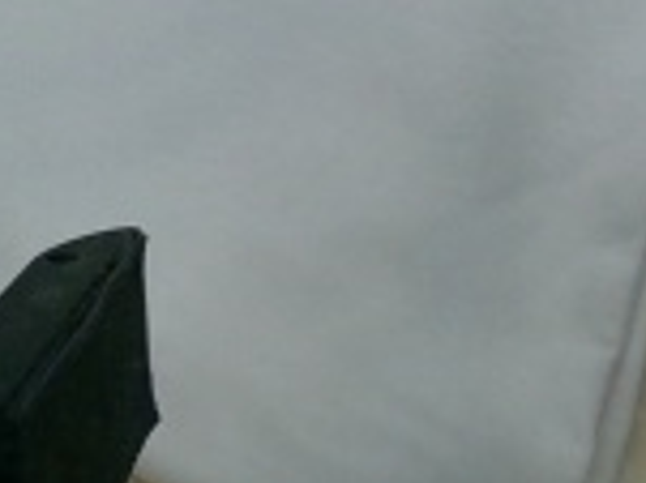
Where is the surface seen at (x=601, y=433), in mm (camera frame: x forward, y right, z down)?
(155, 46, 32)

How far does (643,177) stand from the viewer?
0.600ft

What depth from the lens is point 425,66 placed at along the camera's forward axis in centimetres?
20.0

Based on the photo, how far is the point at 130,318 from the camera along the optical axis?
0.304 ft

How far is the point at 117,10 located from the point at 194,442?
0.107 meters

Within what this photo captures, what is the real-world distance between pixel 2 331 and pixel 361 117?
0.406 ft

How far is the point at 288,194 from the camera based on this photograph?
182 millimetres

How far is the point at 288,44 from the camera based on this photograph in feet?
0.673

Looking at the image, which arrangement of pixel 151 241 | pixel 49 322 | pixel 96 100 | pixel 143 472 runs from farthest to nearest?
pixel 96 100 > pixel 151 241 > pixel 143 472 > pixel 49 322

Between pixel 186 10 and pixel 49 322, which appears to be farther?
pixel 186 10

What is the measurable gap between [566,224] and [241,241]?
0.062 meters

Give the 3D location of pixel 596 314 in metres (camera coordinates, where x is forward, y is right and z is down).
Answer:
(0.167, 0.049, 0.013)

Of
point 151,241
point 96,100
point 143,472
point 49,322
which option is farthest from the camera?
point 96,100

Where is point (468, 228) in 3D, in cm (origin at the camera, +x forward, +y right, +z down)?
(17.7, 2.8, -0.2)

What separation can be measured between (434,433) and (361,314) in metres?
0.025

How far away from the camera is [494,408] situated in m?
0.158

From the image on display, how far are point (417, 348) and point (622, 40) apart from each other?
0.291 feet

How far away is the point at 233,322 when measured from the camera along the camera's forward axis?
167 mm

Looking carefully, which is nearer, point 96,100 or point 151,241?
point 151,241

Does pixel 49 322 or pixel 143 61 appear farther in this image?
pixel 143 61

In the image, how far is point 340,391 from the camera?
0.520ft

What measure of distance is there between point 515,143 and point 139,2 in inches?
3.63

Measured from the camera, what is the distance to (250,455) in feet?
0.499
